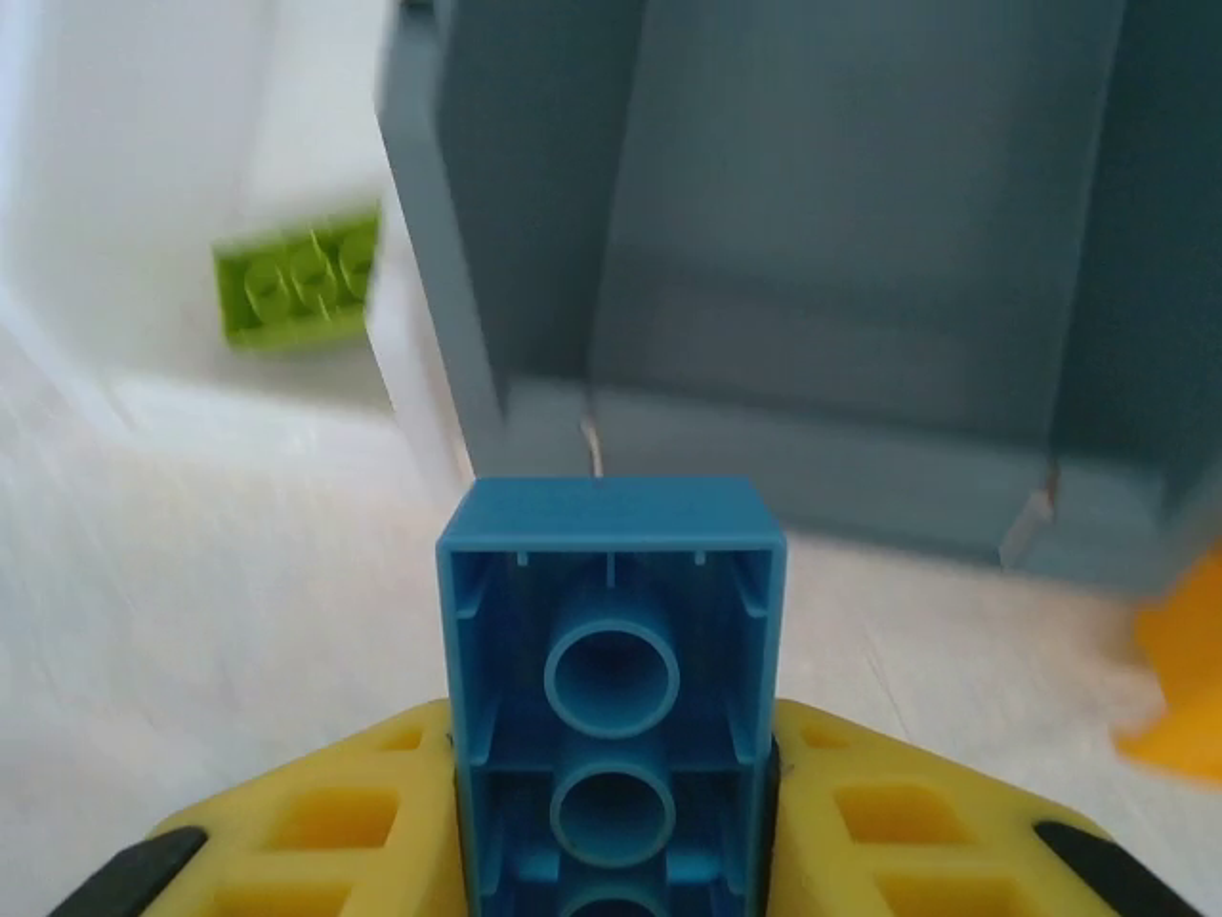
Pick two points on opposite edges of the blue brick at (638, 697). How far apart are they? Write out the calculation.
Real size ~ 3.0 cm
Endpoints: (451, 697), (772, 697)
Apparent size = 772 - 451 = 321 px
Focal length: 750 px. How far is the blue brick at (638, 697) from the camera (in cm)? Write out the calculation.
Distance = focal length * real size / apparent size = 750 * 3.0 / 321 = 7.0 cm
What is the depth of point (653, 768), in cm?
7.3
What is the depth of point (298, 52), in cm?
24.7
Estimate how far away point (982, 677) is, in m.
0.20
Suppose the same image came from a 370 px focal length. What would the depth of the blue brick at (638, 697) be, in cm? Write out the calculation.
Distance = focal length * real size / apparent size = 370 * 3.0 / 321 = 3.5 cm
